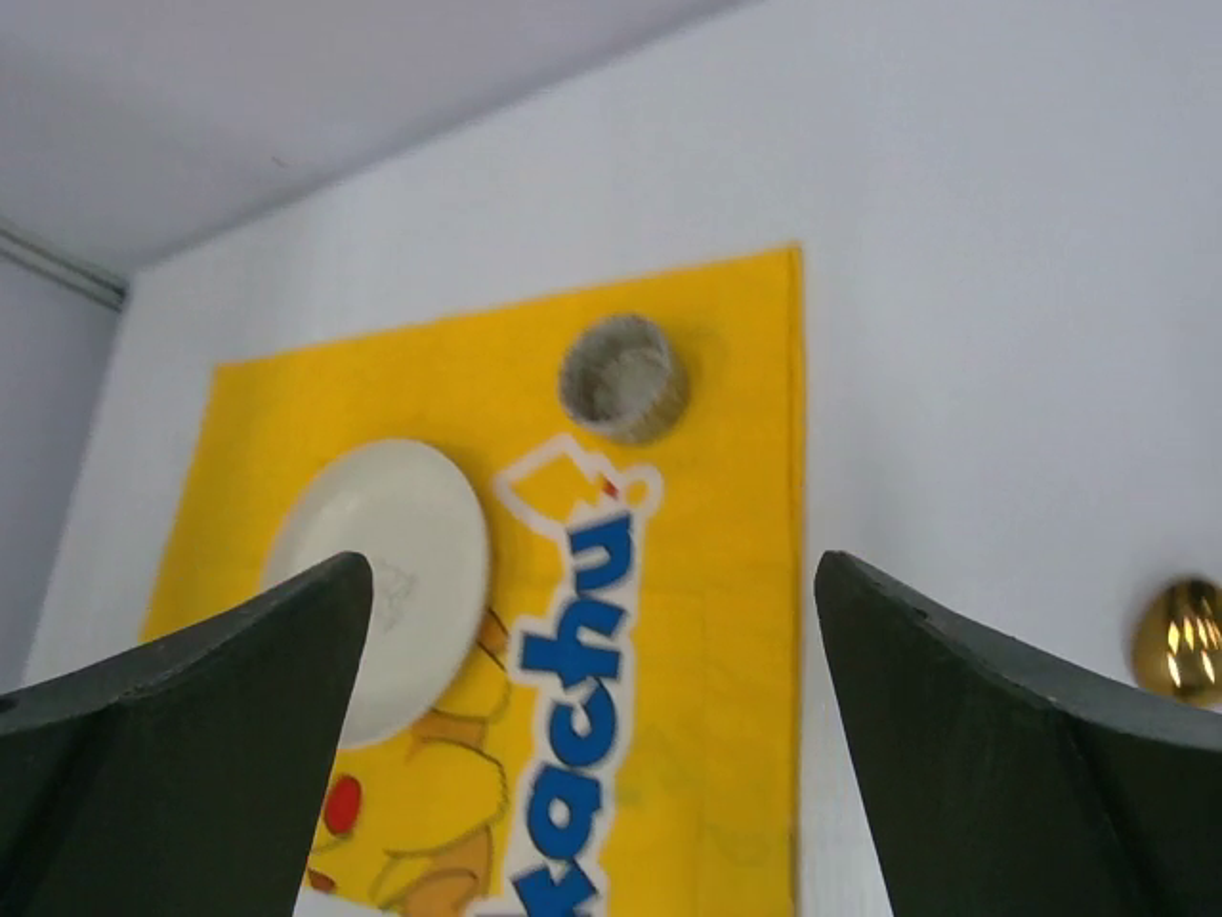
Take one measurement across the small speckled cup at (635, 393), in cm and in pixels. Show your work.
Physical size ~ 7.7 cm
Endpoints: (579, 338), (669, 427)
Apparent size = sqrt((669 - 579)**2 + (427 - 338)**2) = 127 px
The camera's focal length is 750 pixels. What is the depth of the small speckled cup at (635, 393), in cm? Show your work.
Depth = focal length * physical size / apparent size = 750 * 7.7 / 127 = 45.5 cm
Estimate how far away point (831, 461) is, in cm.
38.7
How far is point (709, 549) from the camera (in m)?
0.401
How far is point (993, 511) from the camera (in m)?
0.343
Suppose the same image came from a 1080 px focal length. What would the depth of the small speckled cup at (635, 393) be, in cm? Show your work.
Depth = focal length * physical size / apparent size = 1080 * 7.7 / 127 = 65.5 cm
